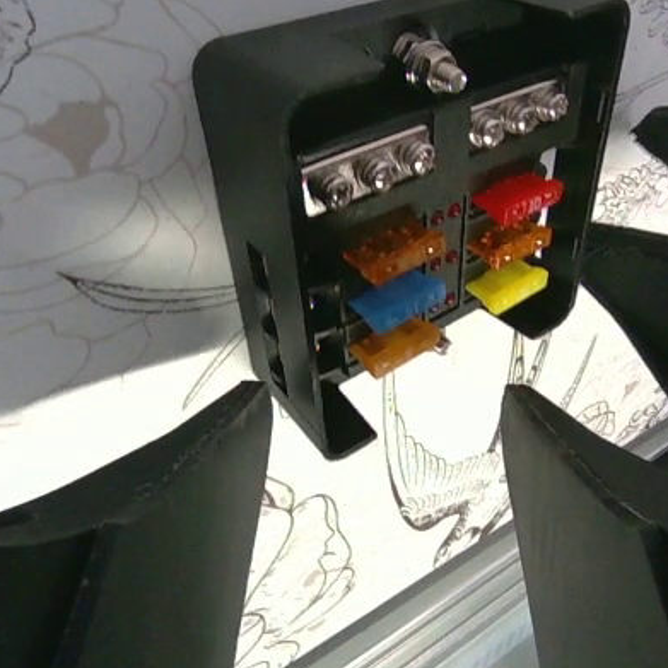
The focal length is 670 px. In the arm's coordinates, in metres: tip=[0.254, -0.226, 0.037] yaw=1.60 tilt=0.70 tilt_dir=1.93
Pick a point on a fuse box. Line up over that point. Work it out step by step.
Fuse box: pixel (381, 134)
Where the gripper would land: (345, 378)
Gap right in the image ≈ 0.012 m
Gap up in the image ≈ 0.056 m
Image right, in the arm's axes = (cos(yaw), sin(yaw)) = (cos(1.60), sin(1.60)) = (-0.029, 1.000)
Image up, in the arm's axes = (-sin(yaw), cos(yaw)) = (-1.000, -0.029)
Move = gap right × image right + gap up × image up = 0.012 × (-0.029, 1.000) + 0.056 × (-1.000, -0.029) = (-0.056, 0.010) m
Target = tip + move = (0.254, -0.226) + (-0.056, 0.010) = (0.198, -0.216) m
Length of the move = √((-0.056)² + 0.010²) = 0.057 m
Lined up already (within 0.02 m)? 0.057 ≥ 0.02, so no
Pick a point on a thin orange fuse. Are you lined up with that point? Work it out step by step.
Thin orange fuse: pixel (499, 245)
Where the gripper would land: (345, 378)
Gap right in the image ≈ 0.042 m
Gap up in the image ≈ 0.022 m
Image right, in the arm's axes = (cos(yaw), sin(yaw)) = (cos(1.60), sin(1.60)) = (-0.029, 1.000)
Image up, in the arm's axes = (-sin(yaw), cos(yaw)) = (-1.000, -0.029)
Move = gap right × image right + gap up × image up = 0.042 × (-0.029, 1.000) + 0.022 × (-1.000, -0.029) = (-0.023, 0.041) m
Target = tip + move = (0.254, -0.226) + (-0.023, 0.041) = (0.231, -0.185) m
Length of the move = √((-0.023)² + 0.041²) = 0.047 m
Lined up (within 0.02 m)? 0.047 ≥ 0.02, so no
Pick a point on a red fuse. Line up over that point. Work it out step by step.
Red fuse: pixel (518, 197)
Where the gripper would land: (345, 378)
Gap right in the image ≈ 0.044 m
Gap up in the image ≈ 0.035 m
Image right, in the arm's axes = (cos(yaw), sin(yaw)) = (cos(1.60), sin(1.60)) = (-0.029, 1.000)
Image up, in the arm's axes = (-sin(yaw), cos(yaw)) = (-1.000, -0.029)
Move = gap right × image right + gap up × image up = 0.044 × (-0.029, 1.000) + 0.035 × (-1.000, -0.029) = (-0.036, 0.043) m
Target = tip + move = (0.254, -0.226) + (-0.036, 0.043) = (0.218, -0.183) m
Length of the move = √((-0.036)² + 0.043²) = 0.056 m
Lined up already (within 0.02 m)? 0.056 ≥ 0.02, so no
